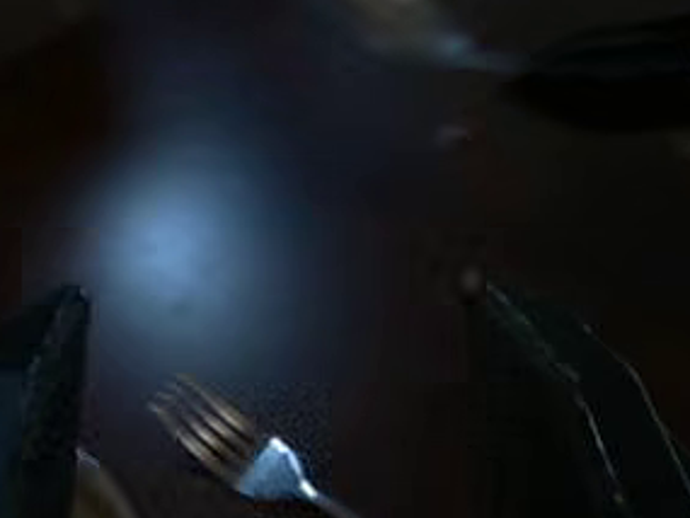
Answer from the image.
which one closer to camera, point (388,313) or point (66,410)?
point (66,410)
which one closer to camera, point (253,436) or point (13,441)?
point (13,441)
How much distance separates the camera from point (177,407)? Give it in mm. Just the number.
375
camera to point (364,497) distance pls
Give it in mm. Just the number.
343
